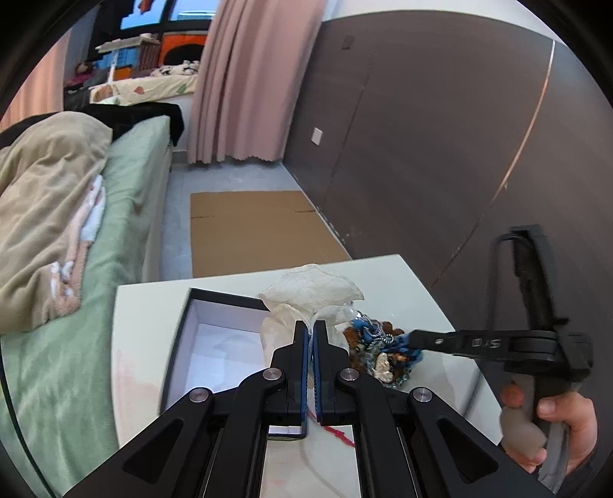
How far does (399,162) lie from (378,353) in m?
0.751

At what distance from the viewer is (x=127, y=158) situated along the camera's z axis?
455 millimetres

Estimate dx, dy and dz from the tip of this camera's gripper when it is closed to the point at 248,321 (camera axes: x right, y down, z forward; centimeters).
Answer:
(-5.8, 1.9, 9.0)

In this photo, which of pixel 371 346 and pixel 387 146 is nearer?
pixel 371 346

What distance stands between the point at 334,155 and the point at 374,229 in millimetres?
461

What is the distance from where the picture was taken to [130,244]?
1.093 ft

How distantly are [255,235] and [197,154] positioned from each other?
79.0cm

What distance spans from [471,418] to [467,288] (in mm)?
475

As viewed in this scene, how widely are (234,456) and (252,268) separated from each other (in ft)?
2.876

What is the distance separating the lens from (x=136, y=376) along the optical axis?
0.162 metres

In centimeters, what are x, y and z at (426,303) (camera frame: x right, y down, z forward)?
(18.4, 5.7, 33.2)

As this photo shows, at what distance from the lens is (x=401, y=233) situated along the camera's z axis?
80.2 cm

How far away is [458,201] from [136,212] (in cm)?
83.7

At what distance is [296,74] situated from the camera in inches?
44.25

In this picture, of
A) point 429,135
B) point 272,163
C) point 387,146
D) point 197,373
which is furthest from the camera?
point 272,163

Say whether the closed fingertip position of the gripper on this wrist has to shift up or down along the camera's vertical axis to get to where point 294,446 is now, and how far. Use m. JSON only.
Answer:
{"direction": "down", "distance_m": 0.125}

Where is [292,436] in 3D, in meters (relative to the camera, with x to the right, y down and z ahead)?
(-0.010, 0.115, 0.129)

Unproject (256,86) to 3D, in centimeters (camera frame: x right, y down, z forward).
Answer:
(-31.9, -109.8, 110.7)

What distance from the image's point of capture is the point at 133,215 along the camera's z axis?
1.226 ft

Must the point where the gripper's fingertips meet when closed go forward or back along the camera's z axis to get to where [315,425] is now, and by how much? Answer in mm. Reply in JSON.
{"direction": "forward", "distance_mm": 53}

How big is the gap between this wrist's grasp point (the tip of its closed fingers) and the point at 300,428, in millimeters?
77

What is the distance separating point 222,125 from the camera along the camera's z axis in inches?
47.62

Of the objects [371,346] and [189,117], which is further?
[189,117]

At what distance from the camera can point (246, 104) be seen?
1172 mm

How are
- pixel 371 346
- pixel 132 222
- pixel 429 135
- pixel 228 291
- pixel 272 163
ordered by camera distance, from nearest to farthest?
1. pixel 371 346
2. pixel 228 291
3. pixel 132 222
4. pixel 429 135
5. pixel 272 163

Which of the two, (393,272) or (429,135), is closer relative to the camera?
(393,272)

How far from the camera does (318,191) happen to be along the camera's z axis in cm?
127.5
